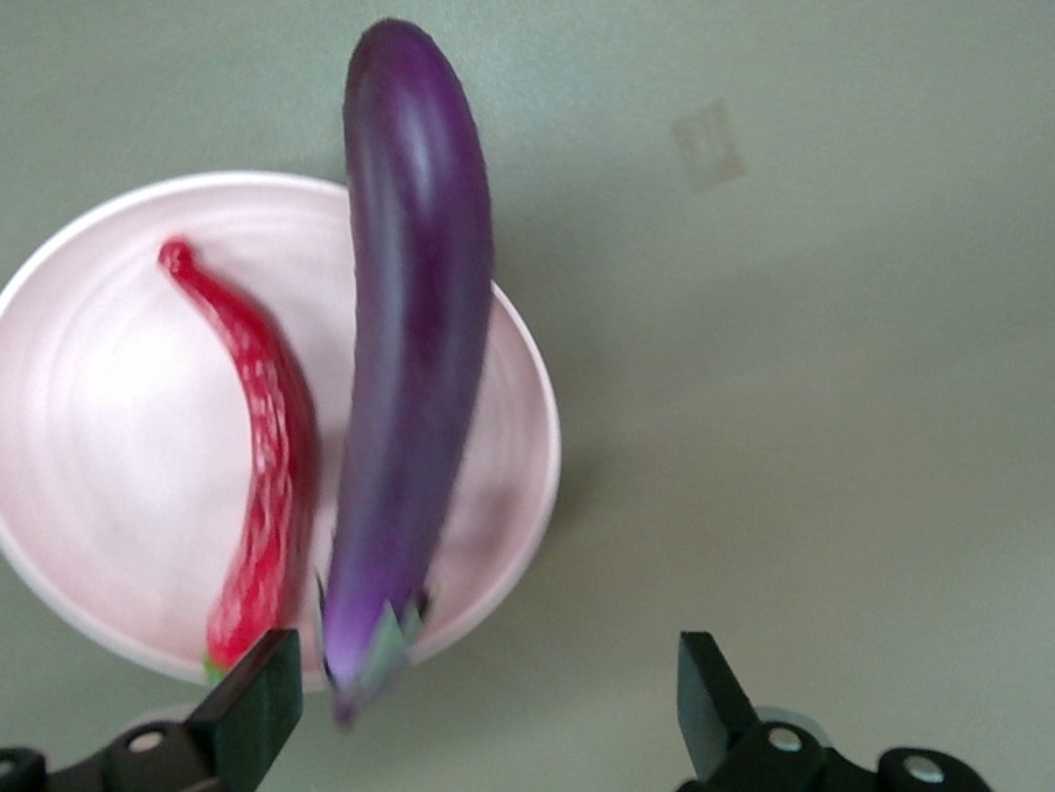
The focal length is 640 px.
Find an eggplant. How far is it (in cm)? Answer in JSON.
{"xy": [411, 362], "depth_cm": 18.5}
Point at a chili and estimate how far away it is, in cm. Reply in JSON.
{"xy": [262, 446], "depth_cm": 23.3}
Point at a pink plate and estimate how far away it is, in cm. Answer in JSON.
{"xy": [101, 429], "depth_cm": 23.5}
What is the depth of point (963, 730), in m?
0.38
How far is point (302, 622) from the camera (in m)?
0.26
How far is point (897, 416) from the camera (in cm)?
30.0
